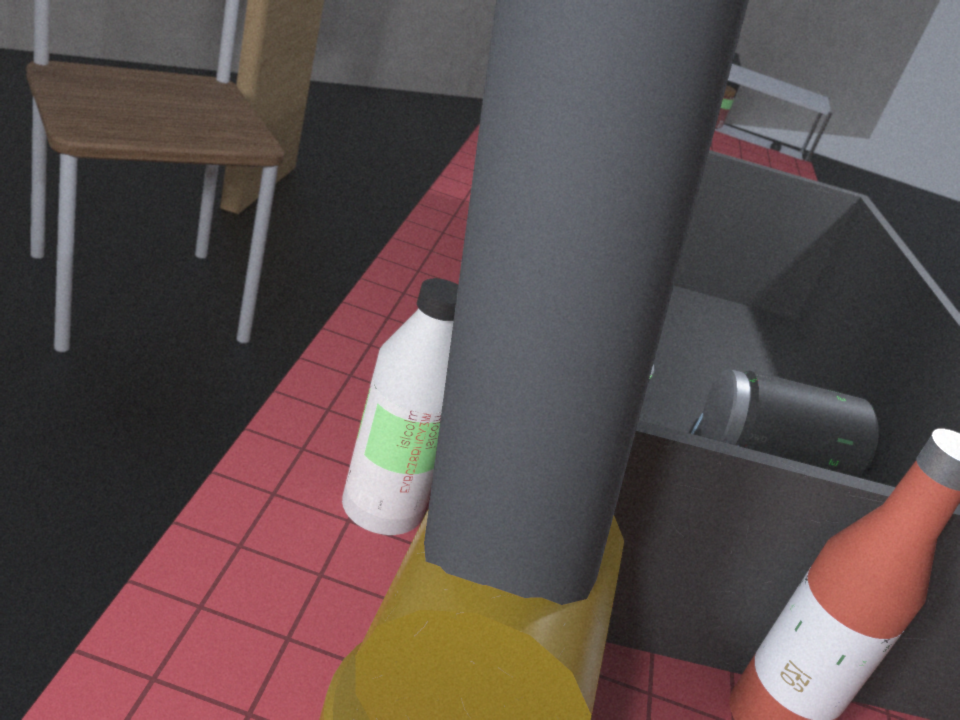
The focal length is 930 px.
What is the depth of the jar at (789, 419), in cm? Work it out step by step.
Physical size ≈ 14.4 cm
Endpoints: (707, 398), (877, 442)
Apparent size = √((877 − 707)² + (442 − 398)²) = 176 px
Depth = focal length × physical size / apparent size = 930 × 14.4 / 176 = 76.1 cm
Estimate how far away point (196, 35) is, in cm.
342.4
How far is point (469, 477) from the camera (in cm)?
37.7
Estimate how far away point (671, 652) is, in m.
0.627
